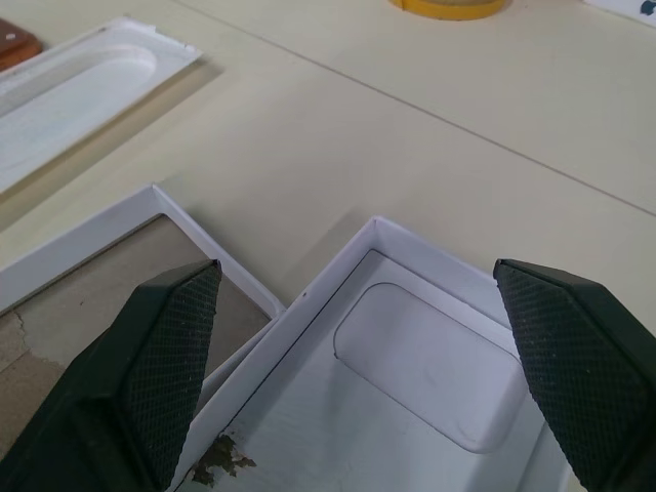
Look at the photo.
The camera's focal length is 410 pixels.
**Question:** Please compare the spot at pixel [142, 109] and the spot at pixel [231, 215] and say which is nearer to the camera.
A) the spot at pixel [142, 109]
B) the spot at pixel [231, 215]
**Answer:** B

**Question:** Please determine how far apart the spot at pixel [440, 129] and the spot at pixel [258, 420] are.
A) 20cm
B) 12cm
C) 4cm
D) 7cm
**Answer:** A

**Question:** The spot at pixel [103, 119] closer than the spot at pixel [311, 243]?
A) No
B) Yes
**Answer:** A

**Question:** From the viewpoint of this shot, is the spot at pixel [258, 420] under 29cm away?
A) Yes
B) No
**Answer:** A

